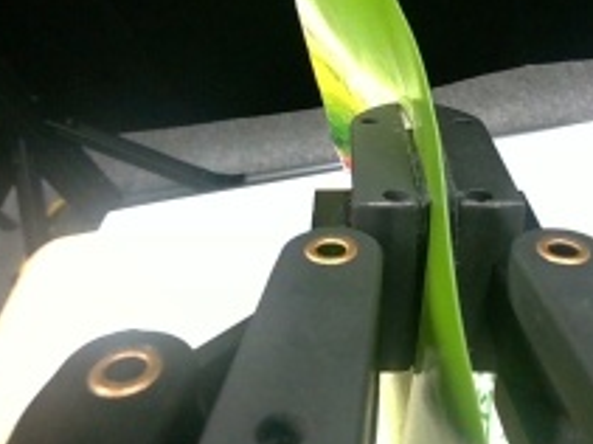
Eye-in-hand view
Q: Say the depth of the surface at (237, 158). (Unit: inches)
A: 56.5 inches
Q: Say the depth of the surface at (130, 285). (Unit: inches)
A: 16.6 inches
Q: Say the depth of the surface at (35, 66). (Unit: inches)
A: 50.6 inches
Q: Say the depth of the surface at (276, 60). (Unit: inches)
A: 47.8 inches
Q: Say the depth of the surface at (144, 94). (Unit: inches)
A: 51.9 inches
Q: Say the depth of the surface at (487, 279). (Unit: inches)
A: 3.5 inches
